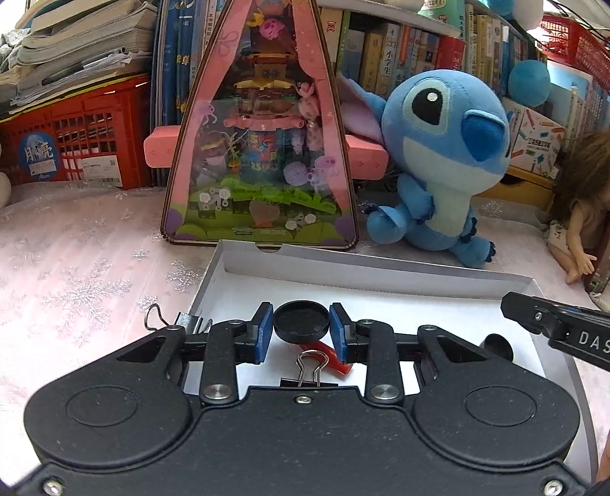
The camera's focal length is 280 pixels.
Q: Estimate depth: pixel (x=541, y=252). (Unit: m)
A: 0.318m.
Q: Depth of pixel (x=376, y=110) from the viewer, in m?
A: 0.250m.
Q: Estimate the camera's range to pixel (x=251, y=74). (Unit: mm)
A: 180mm.
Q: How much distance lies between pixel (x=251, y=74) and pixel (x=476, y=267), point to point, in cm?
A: 29.1cm.
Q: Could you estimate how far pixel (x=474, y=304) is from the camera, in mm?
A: 229mm.
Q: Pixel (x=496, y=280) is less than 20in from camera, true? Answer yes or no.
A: Yes.
